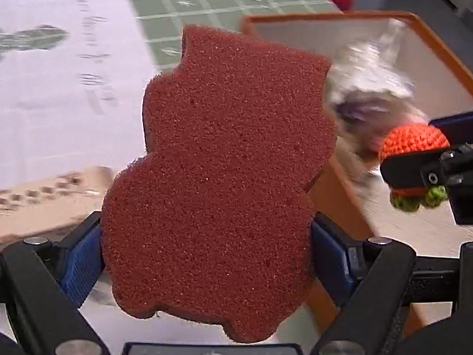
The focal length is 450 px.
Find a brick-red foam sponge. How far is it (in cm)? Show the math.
Pixel: (222, 176)
Endpoints: (134, 163), (312, 205)
Apparent size = sqrt((312 - 134)^2 + (205 - 163)^2) = 183 px
True size: about 6.1 cm
Depth = focal length * true size / apparent size = 450 * 6.1 / 183 = 15.0 cm
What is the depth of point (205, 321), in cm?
12.7
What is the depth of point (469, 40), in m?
2.218
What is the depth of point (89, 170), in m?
0.301
